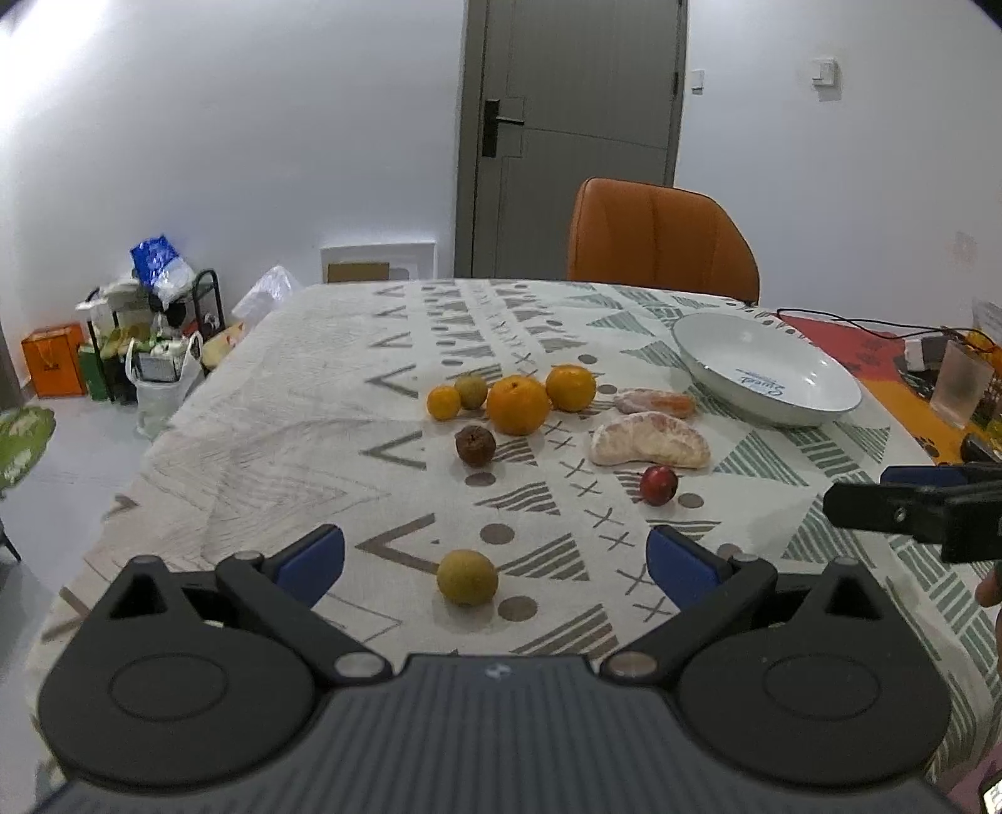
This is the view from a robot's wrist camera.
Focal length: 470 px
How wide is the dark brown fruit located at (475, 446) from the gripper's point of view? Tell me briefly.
25mm

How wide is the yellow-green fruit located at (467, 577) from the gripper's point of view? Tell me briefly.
28mm

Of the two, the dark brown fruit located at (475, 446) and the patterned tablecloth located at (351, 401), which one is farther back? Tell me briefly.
The patterned tablecloth sits farther back.

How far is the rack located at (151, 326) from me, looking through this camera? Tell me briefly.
It's about 1530mm away.

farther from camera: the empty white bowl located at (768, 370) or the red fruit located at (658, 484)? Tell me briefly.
I'd go with the empty white bowl.

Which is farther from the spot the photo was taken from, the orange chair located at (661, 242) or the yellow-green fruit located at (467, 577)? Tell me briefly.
The farther one is the orange chair.

